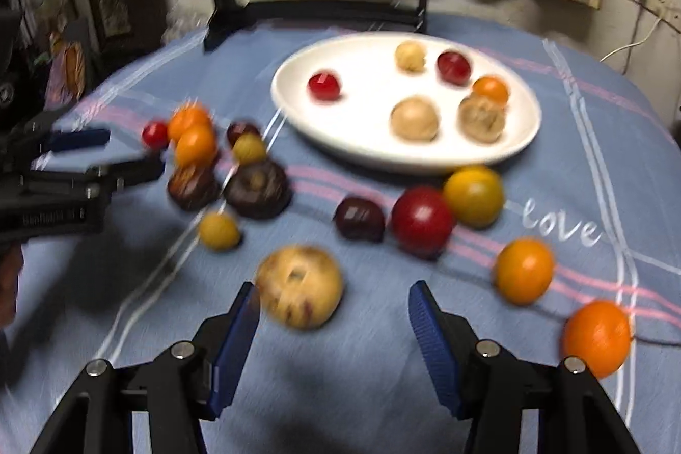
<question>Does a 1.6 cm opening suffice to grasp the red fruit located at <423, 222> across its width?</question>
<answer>nope</answer>
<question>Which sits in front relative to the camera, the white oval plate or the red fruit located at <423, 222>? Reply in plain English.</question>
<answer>The red fruit sits closer.</answer>
